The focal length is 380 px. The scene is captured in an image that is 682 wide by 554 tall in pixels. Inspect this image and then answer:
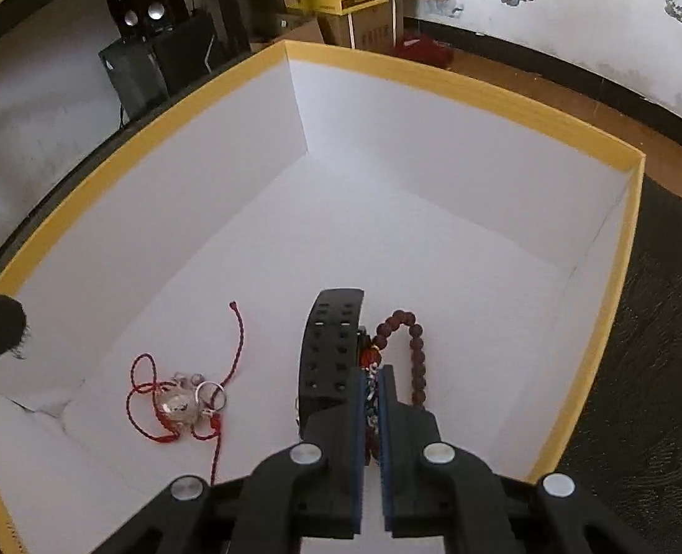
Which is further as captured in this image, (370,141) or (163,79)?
(163,79)

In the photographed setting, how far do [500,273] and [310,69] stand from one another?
190 mm

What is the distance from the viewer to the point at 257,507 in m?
0.06

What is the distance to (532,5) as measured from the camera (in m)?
0.99

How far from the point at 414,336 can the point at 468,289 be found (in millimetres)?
48

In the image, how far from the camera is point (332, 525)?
62 millimetres

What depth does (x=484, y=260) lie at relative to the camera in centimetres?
23.4

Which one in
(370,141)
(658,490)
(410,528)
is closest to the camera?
(410,528)

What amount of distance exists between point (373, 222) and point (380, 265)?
36 mm

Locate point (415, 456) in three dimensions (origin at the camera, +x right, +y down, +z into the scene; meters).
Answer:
(0.016, 0.040, 0.078)

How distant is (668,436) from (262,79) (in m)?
0.36

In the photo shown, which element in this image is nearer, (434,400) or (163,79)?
(434,400)

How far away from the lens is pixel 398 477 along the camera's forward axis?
2.81 inches

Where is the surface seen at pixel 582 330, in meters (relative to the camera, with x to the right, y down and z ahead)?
(0.093, 0.020, 0.125)

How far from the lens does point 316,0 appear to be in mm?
973

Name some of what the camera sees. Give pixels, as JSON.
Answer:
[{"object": "bead bracelet", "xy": [415, 346]}]

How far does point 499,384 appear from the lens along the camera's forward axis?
190 mm

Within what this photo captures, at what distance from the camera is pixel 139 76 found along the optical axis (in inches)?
33.45
